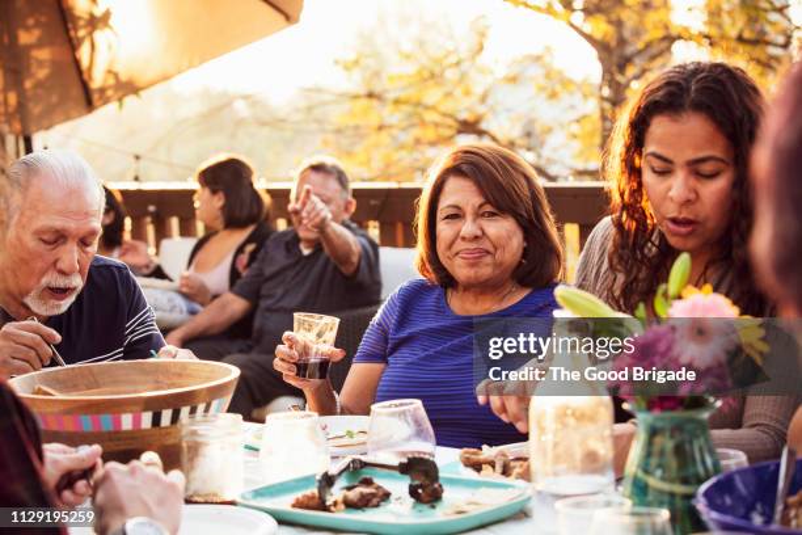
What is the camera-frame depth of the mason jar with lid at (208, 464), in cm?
171.2
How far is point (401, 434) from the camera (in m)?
1.794
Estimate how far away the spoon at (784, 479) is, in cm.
128.7
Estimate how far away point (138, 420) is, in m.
1.660
